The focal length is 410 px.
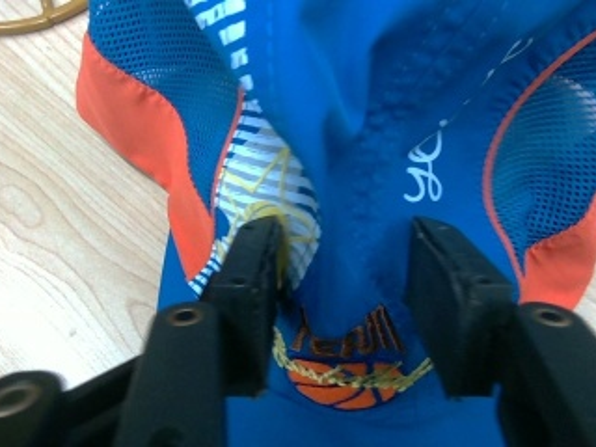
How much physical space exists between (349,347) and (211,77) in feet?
0.265

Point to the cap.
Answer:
[438, 110]

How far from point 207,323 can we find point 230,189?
0.041 metres

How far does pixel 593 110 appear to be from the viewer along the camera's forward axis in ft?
0.363

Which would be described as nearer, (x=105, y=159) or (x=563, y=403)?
(x=563, y=403)

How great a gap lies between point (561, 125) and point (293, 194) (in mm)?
84

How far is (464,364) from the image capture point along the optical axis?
0.228 feet

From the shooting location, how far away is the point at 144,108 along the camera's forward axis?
0.143 m

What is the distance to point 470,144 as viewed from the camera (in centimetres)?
10.2

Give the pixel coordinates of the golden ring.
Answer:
(0, 27)

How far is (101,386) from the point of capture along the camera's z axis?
6.4 cm

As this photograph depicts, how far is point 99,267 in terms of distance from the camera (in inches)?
6.77

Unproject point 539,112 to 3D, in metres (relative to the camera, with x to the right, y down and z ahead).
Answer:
(0.069, -0.032, 0.113)

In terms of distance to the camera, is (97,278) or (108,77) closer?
(108,77)

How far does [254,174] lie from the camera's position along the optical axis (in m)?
0.095

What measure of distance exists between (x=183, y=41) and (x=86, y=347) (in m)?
0.129

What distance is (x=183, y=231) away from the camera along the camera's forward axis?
0.136 metres

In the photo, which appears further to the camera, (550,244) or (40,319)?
(40,319)

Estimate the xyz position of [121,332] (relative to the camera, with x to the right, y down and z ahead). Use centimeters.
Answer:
(-7.2, 4.5, 16.8)
